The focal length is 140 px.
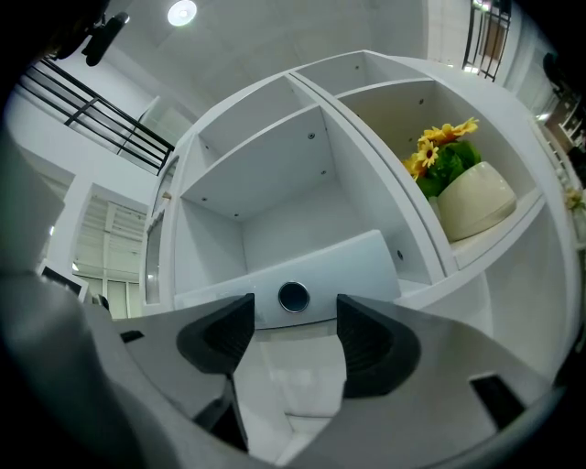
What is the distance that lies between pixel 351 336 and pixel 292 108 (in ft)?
2.199

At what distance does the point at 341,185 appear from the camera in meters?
0.399

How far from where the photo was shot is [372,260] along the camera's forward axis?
0.096 meters

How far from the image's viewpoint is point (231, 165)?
28.3 cm

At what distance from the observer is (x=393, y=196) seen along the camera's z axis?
0.410 ft

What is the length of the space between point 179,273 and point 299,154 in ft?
1.272

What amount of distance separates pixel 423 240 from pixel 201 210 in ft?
1.605

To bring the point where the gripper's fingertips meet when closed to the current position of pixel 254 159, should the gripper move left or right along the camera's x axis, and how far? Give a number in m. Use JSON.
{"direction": "left", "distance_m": 0.086}

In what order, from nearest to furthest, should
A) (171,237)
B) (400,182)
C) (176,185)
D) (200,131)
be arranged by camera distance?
(400,182) < (171,237) < (176,185) < (200,131)

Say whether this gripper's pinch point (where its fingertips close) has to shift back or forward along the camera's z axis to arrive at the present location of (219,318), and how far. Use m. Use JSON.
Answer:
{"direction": "back", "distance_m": 0.052}

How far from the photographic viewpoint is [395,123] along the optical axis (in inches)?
9.69

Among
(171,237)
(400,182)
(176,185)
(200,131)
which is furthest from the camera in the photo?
(200,131)

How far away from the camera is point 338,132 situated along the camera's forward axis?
198 millimetres

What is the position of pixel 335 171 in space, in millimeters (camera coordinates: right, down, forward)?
(123, -181, 391)

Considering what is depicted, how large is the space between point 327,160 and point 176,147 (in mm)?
3246

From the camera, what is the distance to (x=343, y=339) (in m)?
0.078

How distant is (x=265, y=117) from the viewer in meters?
0.461

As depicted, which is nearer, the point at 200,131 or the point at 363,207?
the point at 363,207

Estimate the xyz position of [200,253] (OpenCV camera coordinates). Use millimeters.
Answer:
(-246, 57, 321)

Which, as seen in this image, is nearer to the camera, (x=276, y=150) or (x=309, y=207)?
(x=276, y=150)

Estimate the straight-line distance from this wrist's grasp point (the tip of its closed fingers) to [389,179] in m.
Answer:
0.159

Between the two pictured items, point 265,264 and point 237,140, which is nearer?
point 265,264

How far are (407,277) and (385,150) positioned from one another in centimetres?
16.2

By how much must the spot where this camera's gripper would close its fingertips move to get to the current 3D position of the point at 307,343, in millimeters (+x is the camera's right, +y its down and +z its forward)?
(42, 266, 223)

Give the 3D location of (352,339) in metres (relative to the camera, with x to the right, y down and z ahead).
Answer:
(0.035, 0.065, 0.068)

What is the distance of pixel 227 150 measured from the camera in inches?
21.66

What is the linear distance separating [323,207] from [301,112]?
0.867ft
